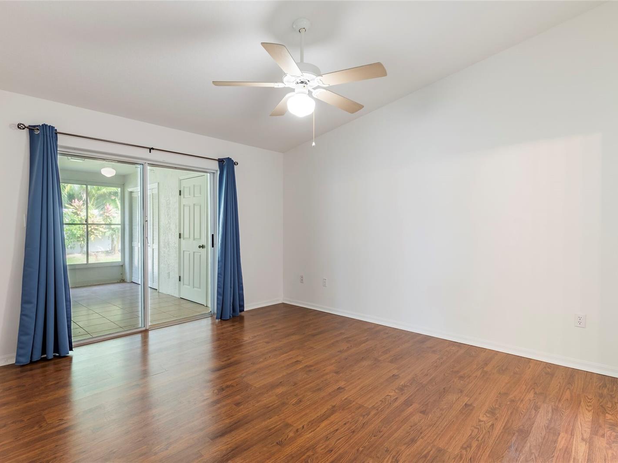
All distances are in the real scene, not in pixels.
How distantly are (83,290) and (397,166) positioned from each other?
4074 mm

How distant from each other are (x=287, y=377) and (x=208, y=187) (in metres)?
3.14

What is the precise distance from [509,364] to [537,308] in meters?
0.63

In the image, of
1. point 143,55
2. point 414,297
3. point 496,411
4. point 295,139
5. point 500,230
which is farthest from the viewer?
point 295,139

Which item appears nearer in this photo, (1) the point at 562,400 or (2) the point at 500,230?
(1) the point at 562,400

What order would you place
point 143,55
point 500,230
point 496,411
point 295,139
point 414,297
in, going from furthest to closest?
point 295,139 → point 414,297 → point 500,230 → point 143,55 → point 496,411

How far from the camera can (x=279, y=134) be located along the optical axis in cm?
473

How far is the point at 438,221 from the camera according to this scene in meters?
3.75

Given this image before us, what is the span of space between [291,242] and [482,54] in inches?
143

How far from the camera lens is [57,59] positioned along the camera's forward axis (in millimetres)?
2656

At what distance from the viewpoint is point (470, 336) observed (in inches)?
138

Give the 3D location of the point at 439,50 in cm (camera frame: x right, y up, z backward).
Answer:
(129, 178, -311)

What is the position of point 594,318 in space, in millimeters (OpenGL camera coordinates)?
(2543, -776, -2802)

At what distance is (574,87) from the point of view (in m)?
2.89

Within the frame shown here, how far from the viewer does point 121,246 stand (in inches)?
161

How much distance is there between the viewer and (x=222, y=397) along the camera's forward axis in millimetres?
2404

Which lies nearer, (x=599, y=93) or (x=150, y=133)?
(x=599, y=93)

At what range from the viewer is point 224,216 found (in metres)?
4.57

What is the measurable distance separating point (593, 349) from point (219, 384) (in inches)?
129

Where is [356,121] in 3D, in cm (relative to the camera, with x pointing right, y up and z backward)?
(68, 157, -453)

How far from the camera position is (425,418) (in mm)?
2136

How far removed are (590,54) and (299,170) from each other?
3.71m

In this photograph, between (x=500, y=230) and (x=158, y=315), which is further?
(x=158, y=315)
